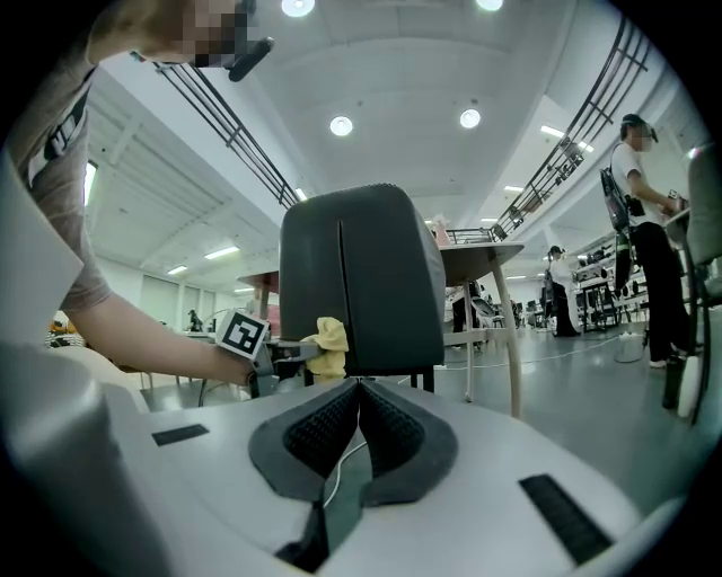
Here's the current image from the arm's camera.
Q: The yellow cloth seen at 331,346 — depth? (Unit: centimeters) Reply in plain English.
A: Seen from the camera, the yellow cloth seen at 331,346 lies at a depth of 32.7 cm.
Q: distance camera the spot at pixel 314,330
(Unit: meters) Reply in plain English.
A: The distance from the camera to the spot at pixel 314,330 is 0.371 m.
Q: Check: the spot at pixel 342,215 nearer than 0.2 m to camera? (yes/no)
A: No.
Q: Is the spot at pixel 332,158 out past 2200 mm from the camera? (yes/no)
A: Yes.
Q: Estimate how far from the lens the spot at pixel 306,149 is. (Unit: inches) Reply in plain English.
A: The spot at pixel 306,149 sits 157.7 in from the camera.
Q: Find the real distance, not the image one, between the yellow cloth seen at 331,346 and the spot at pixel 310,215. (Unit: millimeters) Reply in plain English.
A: The 3D distance between the yellow cloth seen at 331,346 and the spot at pixel 310,215 comes to 295 mm.
